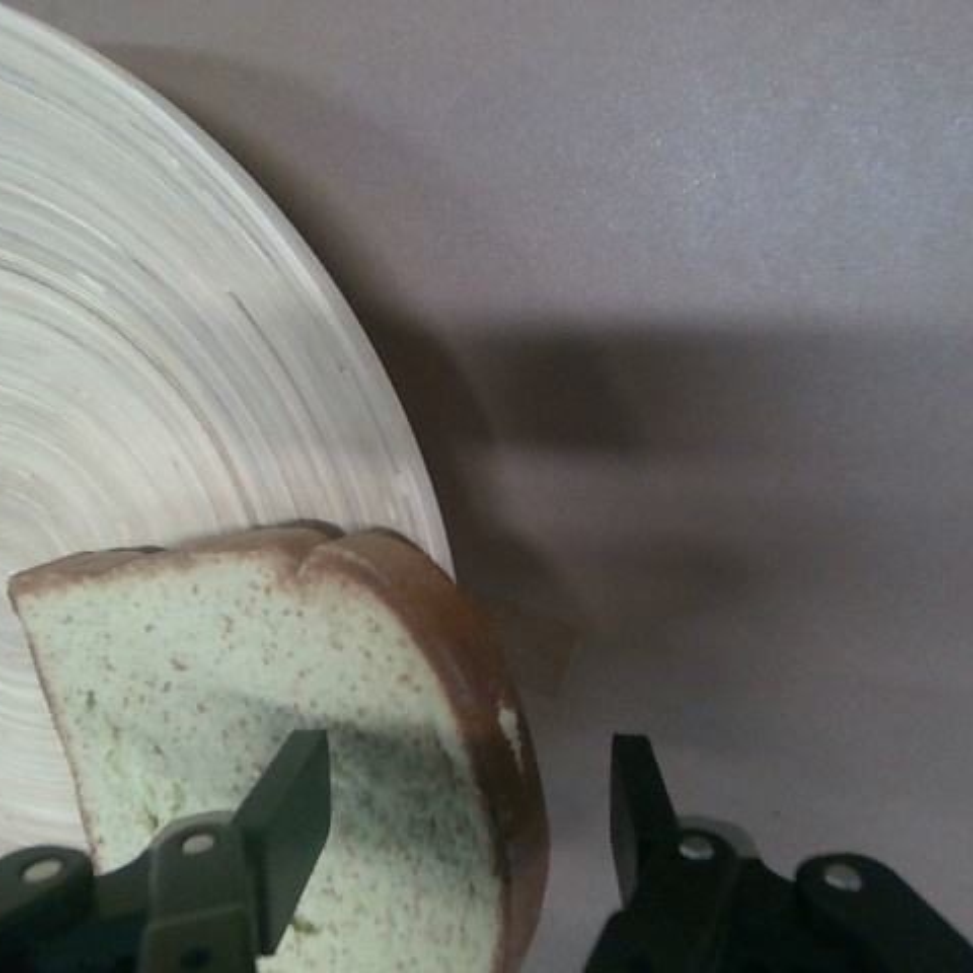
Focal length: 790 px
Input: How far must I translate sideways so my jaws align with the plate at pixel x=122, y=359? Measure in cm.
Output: left by 8.9
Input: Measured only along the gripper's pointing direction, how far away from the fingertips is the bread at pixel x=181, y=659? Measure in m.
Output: 0.015
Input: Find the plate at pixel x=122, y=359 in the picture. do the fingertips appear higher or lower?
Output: lower
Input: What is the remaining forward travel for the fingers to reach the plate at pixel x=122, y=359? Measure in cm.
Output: 4.2
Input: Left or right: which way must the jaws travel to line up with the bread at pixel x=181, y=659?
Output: left
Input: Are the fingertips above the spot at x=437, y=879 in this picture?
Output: yes
